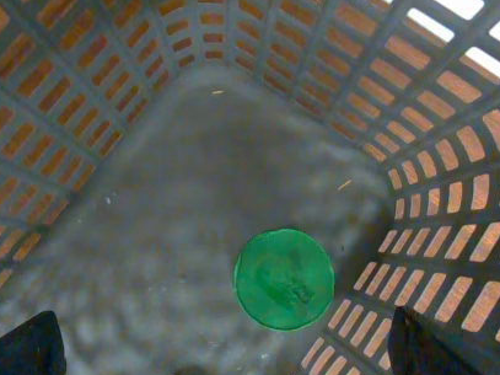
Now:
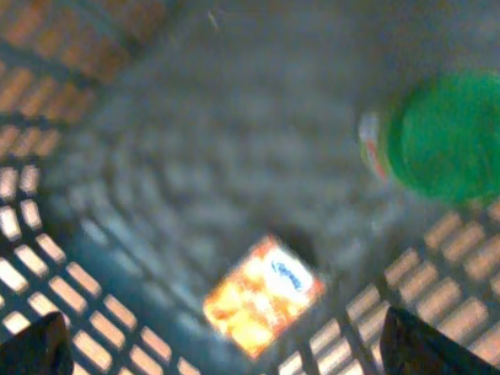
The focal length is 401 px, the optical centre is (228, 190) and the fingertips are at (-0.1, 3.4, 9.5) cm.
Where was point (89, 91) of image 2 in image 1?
[5, 269]
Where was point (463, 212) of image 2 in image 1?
[328, 335]
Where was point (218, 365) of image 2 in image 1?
out of view
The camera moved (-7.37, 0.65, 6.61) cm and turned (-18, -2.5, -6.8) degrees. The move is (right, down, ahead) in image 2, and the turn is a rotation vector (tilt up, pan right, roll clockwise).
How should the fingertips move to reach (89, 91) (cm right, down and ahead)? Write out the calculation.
In image 1: (5, 269)
Lens distortion: small
With the camera's turn undone = (5, 269) rotated by (18, 2.5, 6.8) degrees = (28, 116)
Disparity in x = 28 - 89 = -61 px
Pixels from centre = 28 - 228 = -200 px
Depth = (focal length · move right - pixels from centre · move ahead) / disparity = (401 · (-7.37) - (-200) · 6.61) / (-61) = (-2955.37 - (-1322)) / (-61) = -1633.37 / (-61) = 26.8 cm
Right of the camera = (x - centre x) · depth / focal length = (89 - 228) · 26.8 / 401 = -9.3 cm
Down from the camera = (y - centre y) · depth / focal length = (91 - 190) · 26.8 / 401 = -6.6 cm
Offset = (right, down, depth) - fingertips = (-9.3, -6.6, 26.8) - (-0.1, 3.4, 9.5) = (-9.2, -10.0, 17.3) cm
Would closing now pinch that exact spot? no
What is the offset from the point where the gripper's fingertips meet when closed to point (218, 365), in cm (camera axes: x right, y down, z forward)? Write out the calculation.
In image 1: out of view, so can't triangulate
Estimated depth ≈ 30.9 cm
Right of the camera = (x - centre x) · depth / focal length = (218 - 228) · 30.9 / 401 = -0.8 cm
Down from the camera = (y - centre y) · depth / focal length = (365 - 190) · 30.9 / 401 = 13.5 cm
Offset = (right, down, depth) - fingertips = (-0.8, 13.5, 30.9) - (-0.1, 3.4, 9.5) = (-0.7, 10.1, 21.4) cm
Would closing now pinch that exact spot? no
